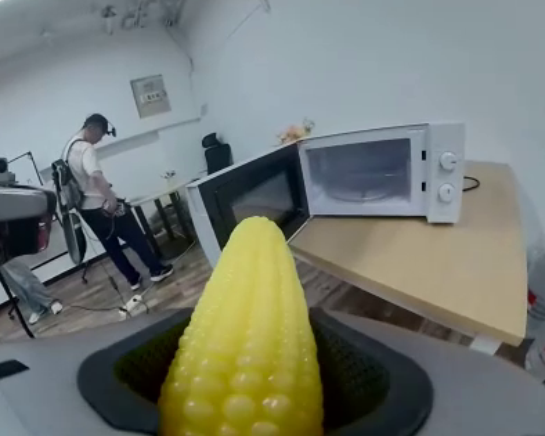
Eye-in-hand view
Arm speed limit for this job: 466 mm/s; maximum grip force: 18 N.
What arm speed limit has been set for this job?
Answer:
The arm speed limit is 466 mm/s.
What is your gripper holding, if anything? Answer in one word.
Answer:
Corn
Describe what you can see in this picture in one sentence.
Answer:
A yellow ear of corn is held up close to the camera in front of an open white microwave on a wooden-topped table, with a man wearing a cap and backpack standing in the background.
I want to know how far the white microwave seen at (x=376, y=172) is from the camera. Use metres. Reply in plain English.
Answer:
The white microwave seen at (x=376, y=172) sits 0.75 m from the camera.
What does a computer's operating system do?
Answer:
It manages the computer's hardware and lets other programs run on it.
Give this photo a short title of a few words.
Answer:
Corn Before an Open Microwave
Is the camera more than 0.7 m away from the person seen at (x=100, y=198)?
Answer:
Yes.
Camera distance of point (x=168, y=140)? Use metres. Reply in plain English.
Answer:
The distance from the camera to point (x=168, y=140) is 2.58 m.
